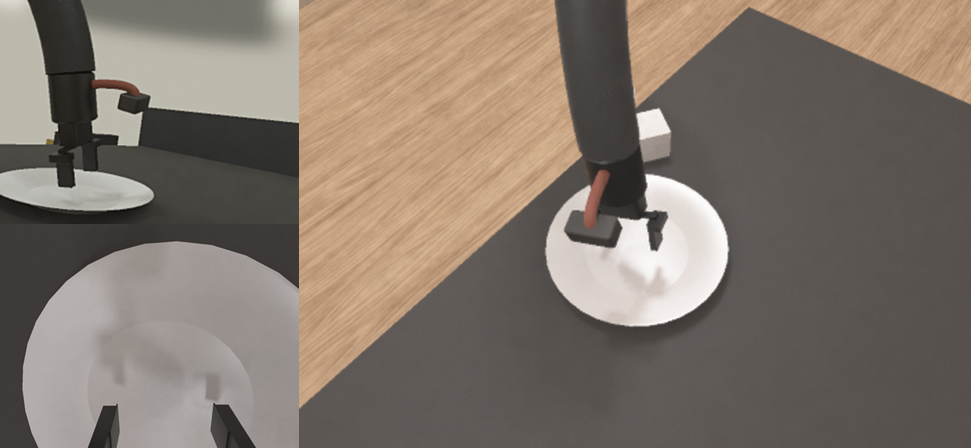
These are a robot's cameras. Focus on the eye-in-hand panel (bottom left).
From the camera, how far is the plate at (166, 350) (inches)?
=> Maybe 5.9 in.
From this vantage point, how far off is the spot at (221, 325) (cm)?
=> It's 13.5 cm away.
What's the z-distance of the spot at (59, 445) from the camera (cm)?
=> Roughly 17.2 cm from the viewpoint.
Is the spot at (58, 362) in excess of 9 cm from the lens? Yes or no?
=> yes
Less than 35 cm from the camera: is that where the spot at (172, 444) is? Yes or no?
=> yes
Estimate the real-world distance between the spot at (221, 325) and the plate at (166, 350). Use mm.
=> Straight line: 46 mm.
